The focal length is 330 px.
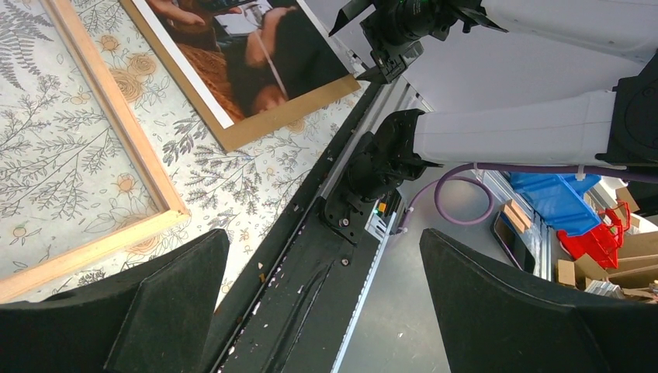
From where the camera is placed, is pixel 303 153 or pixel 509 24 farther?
pixel 303 153

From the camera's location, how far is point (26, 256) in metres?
0.277

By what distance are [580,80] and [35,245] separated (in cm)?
79.6

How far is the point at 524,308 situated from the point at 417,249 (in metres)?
0.493

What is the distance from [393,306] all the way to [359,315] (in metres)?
0.063

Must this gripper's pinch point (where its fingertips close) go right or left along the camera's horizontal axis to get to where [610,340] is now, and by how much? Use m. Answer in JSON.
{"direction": "right", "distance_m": 0.046}

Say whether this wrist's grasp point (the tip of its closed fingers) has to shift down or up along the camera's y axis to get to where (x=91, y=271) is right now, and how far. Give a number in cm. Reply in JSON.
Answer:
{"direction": "down", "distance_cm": 5.5}

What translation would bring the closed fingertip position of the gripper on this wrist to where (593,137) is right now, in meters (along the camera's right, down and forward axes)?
(0.203, -0.059, 0.103)

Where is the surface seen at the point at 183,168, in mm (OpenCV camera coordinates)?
(-168, -25, 379)

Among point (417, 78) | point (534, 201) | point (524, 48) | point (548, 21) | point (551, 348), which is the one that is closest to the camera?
point (551, 348)

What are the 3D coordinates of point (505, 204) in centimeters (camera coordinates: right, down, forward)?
(39.4, 3.3, 74.7)

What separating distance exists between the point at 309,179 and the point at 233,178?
11.3cm

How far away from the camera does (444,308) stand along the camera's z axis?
4.72 inches

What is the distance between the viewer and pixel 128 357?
74 mm

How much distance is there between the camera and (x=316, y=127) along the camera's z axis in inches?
20.46

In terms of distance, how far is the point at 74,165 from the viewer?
31.8 centimetres

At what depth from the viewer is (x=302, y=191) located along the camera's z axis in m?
0.465

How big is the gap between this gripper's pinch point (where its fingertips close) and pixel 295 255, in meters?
0.280

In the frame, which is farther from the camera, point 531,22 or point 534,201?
point 534,201

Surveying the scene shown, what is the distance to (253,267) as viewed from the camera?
1.267ft

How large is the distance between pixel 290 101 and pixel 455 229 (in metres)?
0.380

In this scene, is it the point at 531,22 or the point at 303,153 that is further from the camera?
the point at 303,153

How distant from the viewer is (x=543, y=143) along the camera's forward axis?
11.15 inches

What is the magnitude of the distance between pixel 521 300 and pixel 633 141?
0.234 metres

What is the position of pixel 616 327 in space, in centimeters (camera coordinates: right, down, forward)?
(4.3, 2.1, 4.9)

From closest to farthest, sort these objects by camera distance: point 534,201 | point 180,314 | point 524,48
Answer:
point 180,314 → point 524,48 → point 534,201

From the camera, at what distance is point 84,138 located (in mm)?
331
